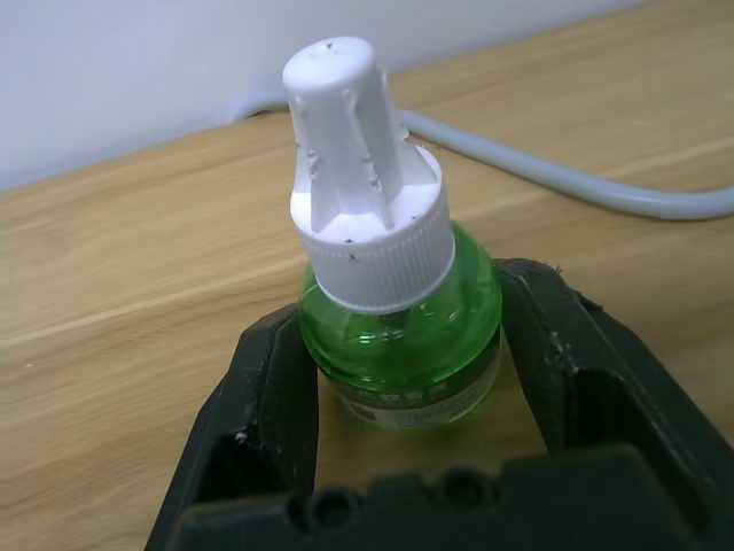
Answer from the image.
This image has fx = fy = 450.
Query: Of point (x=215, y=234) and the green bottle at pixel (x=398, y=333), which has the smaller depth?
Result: the green bottle at pixel (x=398, y=333)
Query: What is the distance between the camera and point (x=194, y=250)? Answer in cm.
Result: 15.3 centimetres
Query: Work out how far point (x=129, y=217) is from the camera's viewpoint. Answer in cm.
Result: 17.6 centimetres
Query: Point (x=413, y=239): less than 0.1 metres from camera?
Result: yes
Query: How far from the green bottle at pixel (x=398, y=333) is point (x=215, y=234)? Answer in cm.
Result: 10.2 centimetres
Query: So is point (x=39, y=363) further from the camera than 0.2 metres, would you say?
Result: no
